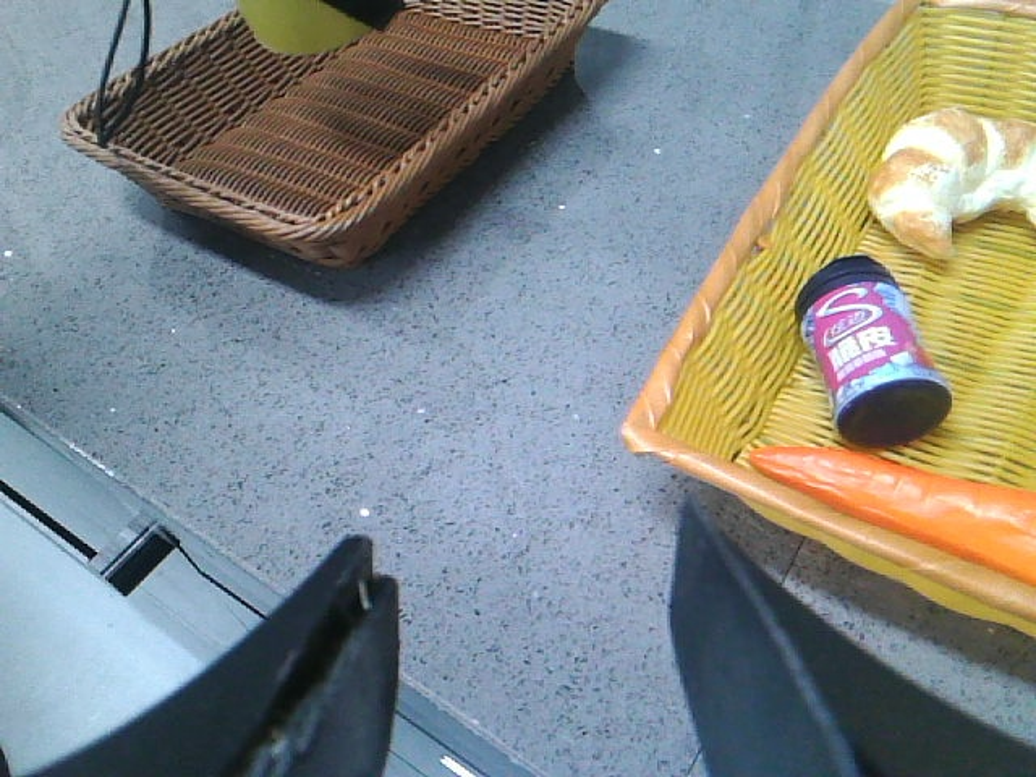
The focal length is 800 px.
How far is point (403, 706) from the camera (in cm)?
33.1
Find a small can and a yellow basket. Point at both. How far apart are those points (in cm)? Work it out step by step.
Small can: at (891, 395), depth: about 33.3 cm
Yellow basket: at (735, 387), depth: about 36.2 cm
Difference in the image plane: about 5.6 cm
Depth difference = 36.2 - 33.3 = 2.9 cm
Distance = sqrt(difference in the image plane^2 + depth difference^2) = sqrt(5.6^2 + 2.9^2) = 6.3 cm
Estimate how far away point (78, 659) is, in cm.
124.6
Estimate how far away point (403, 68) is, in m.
0.622
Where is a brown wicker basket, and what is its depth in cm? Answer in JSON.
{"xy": [311, 154], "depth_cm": 55.3}
